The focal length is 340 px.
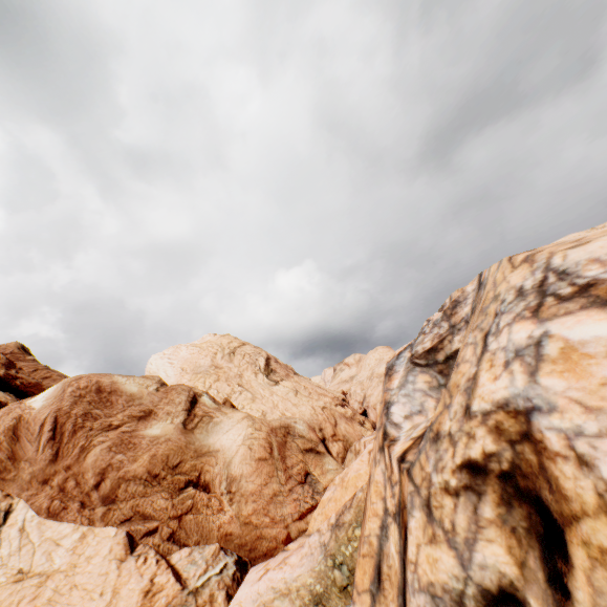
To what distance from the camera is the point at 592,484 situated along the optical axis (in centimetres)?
301

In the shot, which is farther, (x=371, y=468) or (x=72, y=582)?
(x=72, y=582)

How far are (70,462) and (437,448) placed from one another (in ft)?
62.2

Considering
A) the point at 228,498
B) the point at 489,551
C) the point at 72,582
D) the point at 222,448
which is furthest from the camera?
the point at 222,448

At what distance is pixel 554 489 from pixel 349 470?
16.9m

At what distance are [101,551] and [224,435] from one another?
7019mm

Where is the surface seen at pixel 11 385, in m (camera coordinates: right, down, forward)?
(-28.13, 7.96, 33.33)

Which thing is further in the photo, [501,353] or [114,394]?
[114,394]

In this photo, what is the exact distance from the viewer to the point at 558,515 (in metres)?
3.27

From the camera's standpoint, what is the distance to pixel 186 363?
30769 mm

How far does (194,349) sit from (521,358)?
31047 millimetres

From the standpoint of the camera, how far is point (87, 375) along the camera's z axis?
2012cm

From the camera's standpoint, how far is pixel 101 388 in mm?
19768

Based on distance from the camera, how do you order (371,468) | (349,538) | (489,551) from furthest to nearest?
(349,538) > (371,468) > (489,551)

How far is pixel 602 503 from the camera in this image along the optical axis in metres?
2.91

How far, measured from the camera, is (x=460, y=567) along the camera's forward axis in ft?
13.2

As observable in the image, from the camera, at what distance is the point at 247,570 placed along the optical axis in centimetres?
1612

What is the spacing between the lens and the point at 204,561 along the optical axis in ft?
50.2

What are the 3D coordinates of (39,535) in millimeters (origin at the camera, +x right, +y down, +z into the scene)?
(-11665, 10290, 15255)

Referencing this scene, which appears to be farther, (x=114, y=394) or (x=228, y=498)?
(x=114, y=394)

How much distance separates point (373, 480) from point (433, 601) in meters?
3.05

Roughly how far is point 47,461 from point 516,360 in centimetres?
2110

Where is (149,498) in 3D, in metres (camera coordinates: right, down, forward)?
(-7.46, 9.52, 16.57)
